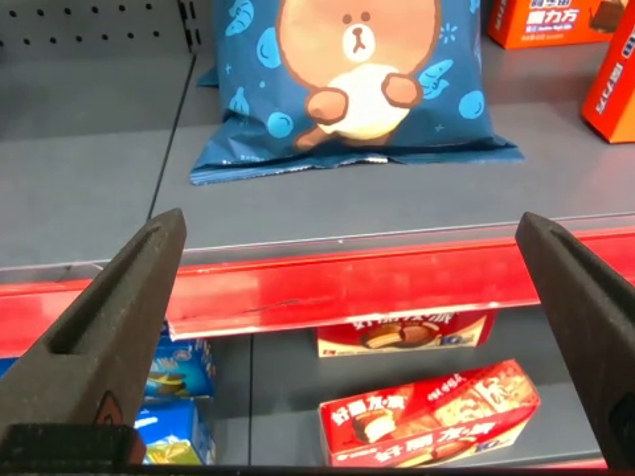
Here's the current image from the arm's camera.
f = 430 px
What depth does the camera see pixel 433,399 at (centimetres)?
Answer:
50.1
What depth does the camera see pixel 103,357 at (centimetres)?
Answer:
7.7
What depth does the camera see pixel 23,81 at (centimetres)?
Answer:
40.3
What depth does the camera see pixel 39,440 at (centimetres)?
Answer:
6.0
